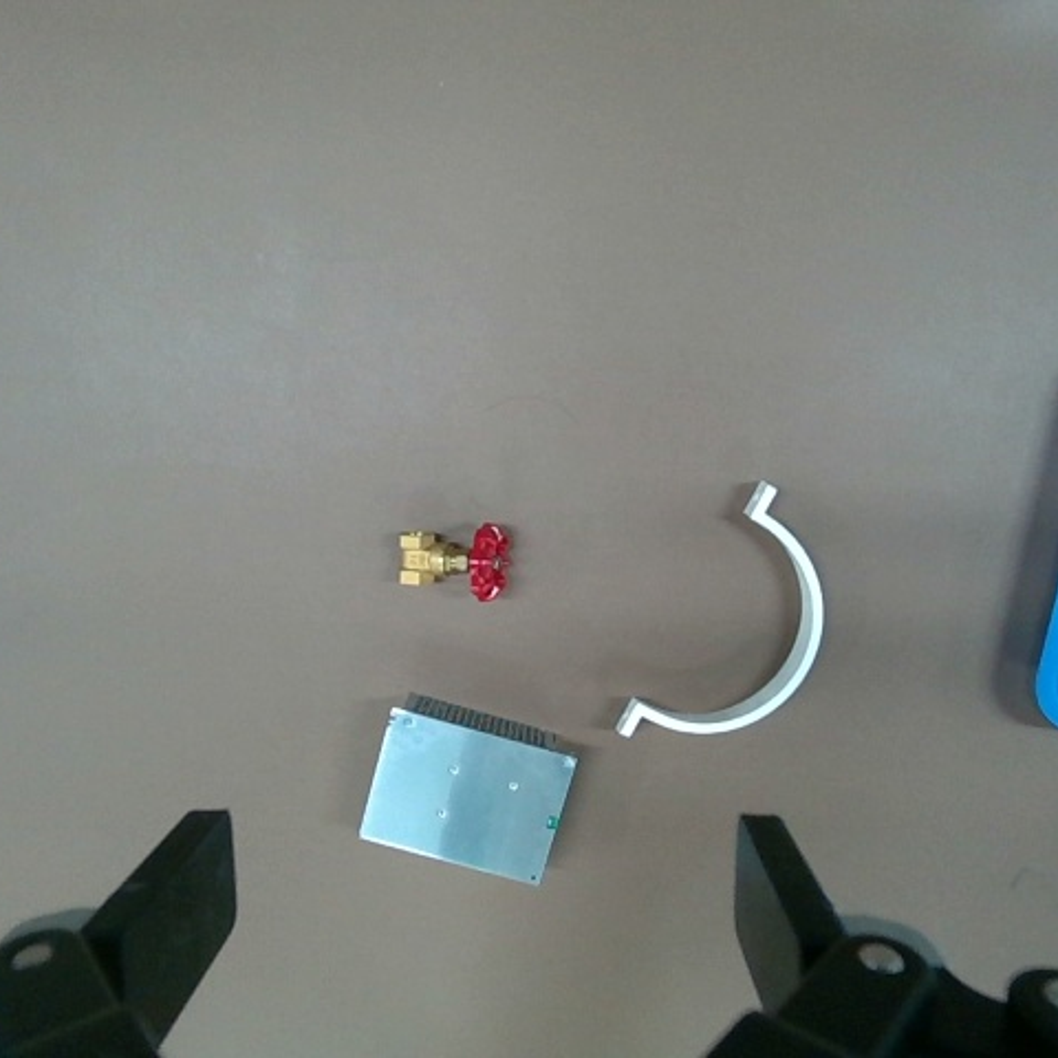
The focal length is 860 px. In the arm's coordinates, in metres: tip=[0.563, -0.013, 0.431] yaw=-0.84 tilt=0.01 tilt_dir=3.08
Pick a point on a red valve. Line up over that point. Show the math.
Red valve: at (490, 556)
Spot straight below the gripper: (530, 567)
Offset right in the image ~ -0.024 m
Offset up in the image ~ 0.012 m
Image right, in the arm's axes = (cos(yaw), sin(yaw)) = (cos(-0.84), sin(-0.84)) = (0.667, -0.745)
Image up, in the arm's axes = (-sin(yaw), cos(yaw)) = (0.745, 0.667)
Move = offset right * image right + offset up * image up = -0.024 * (0.667, -0.745) + 0.012 * (0.745, 0.667) = (-0.007, 0.026) m
Target = tip + move = (0.563, -0.013) + (-0.007, 0.026) = (0.556, 0.013) m
Distance to move = sqrt((-0.007)**2 + 0.026**2) = 0.027 m
Already lined up (within 0.02 m)? 0.027 >= 0.02, so no
